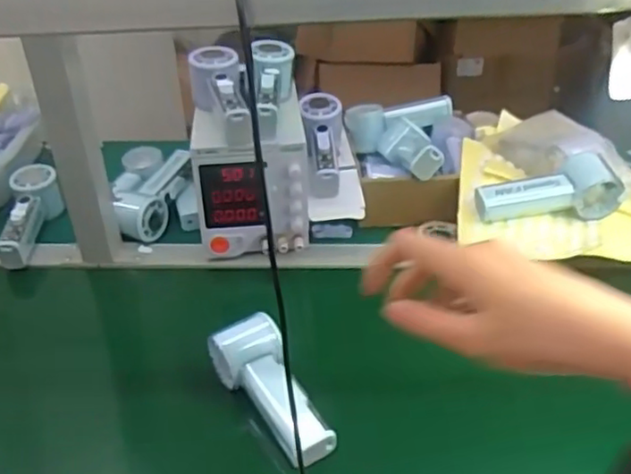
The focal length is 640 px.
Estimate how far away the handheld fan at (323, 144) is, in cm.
79.9
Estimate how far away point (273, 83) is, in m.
0.711
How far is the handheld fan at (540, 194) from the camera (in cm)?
72.3
